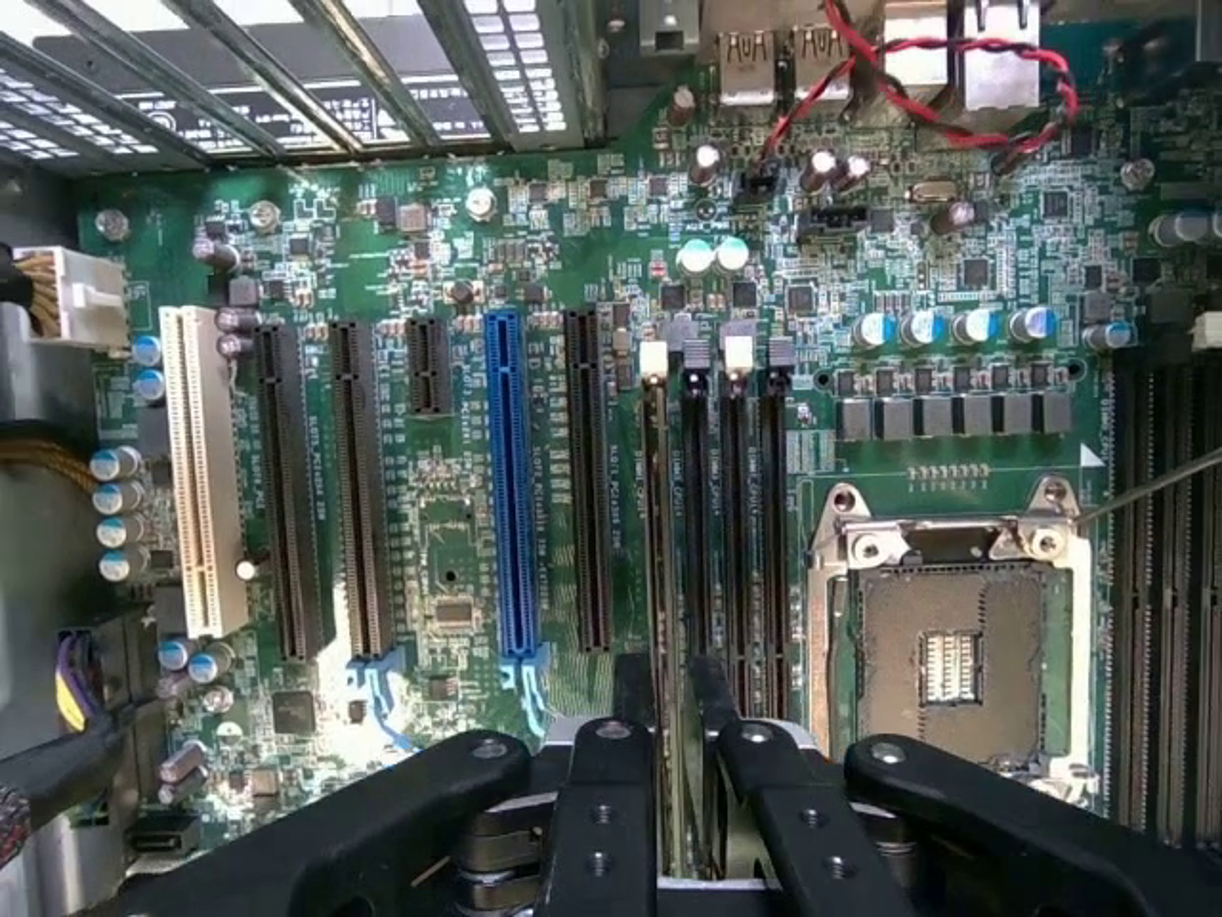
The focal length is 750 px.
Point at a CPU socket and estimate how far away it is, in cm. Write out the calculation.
Pixel: (951, 652)
Endpoints: (807, 644), (1092, 639)
Apparent size = sqrt((1092 - 807)^2 + (644 - 639)^2) = 285 px
Real size: about 7.8 cm
Depth = focal length * real size / apparent size = 750 * 7.8 / 285 = 20.5 cm
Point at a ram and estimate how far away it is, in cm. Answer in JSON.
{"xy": [661, 572], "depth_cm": 20.4}
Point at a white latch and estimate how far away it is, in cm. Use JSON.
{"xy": [652, 356], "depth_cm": 18.4}
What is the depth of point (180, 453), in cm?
19.3
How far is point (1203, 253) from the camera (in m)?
0.196
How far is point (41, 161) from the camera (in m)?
0.191
